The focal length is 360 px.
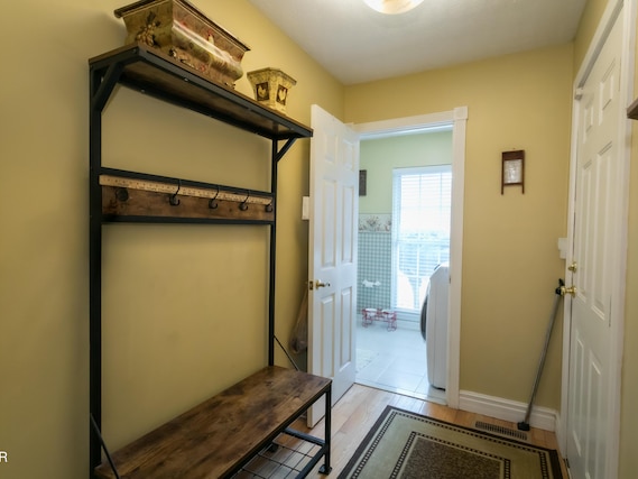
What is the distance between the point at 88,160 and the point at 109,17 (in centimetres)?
53

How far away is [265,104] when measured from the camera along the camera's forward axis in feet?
5.48

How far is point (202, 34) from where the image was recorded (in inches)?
49.1

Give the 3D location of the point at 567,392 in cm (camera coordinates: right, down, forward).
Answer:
(141, 87, 204)

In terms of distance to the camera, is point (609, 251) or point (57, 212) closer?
point (57, 212)

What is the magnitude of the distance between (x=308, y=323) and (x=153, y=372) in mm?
1021

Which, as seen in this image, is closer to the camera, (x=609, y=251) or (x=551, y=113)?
(x=609, y=251)

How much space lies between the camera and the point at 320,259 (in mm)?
2324

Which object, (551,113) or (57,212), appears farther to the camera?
(551,113)

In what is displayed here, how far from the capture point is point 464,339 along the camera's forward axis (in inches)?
102

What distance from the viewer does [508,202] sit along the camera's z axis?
244cm

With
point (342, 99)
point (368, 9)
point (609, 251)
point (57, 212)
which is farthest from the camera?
point (342, 99)

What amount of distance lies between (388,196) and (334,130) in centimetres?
244

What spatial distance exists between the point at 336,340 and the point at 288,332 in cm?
43

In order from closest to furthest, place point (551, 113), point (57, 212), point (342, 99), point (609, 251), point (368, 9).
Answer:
point (57, 212) < point (609, 251) < point (368, 9) < point (551, 113) < point (342, 99)

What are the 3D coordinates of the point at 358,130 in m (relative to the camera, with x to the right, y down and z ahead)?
(0.32, -0.89, 2.90)

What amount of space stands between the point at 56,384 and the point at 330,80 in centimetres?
251

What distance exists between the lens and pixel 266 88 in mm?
1692

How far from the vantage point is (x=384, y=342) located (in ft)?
13.3

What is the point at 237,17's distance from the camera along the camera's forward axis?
1805mm

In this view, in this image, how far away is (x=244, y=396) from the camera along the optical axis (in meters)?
1.69

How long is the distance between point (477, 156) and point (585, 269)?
3.52ft

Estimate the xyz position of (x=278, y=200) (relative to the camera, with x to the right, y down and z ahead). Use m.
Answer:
(-0.25, -0.24, 2.18)
